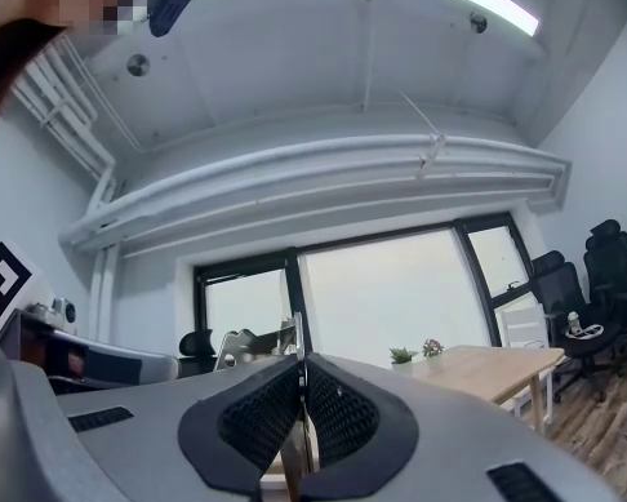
How far is pixel x=307, y=232 from me, looking through this camera? Answer in a sentence. -> It's 1.48 m away.
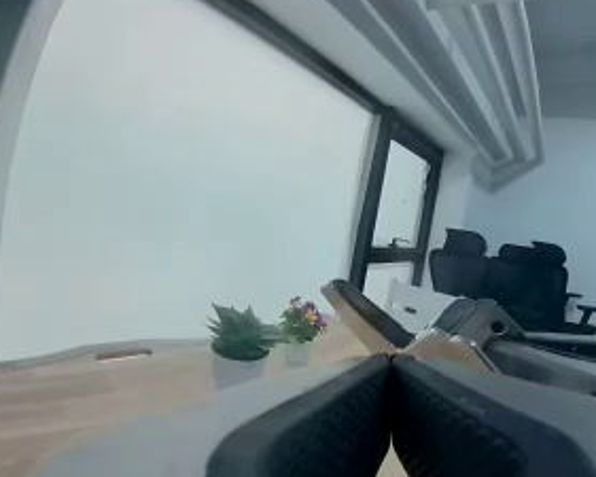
How far is pixel x=550, y=81 from me, looking through this camera? Answer in a sentence. -> It's 2.39 m away.
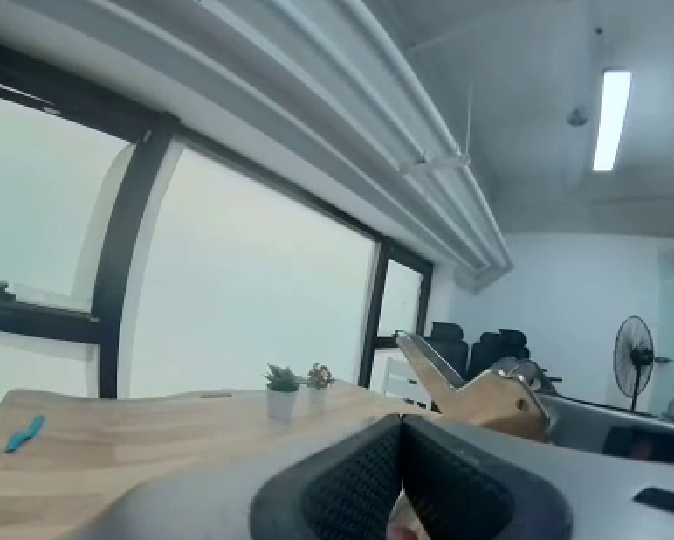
How far is pixel x=276, y=257 from me, looking through this camera? Answer in a sentence. -> It's 1.55 m away.
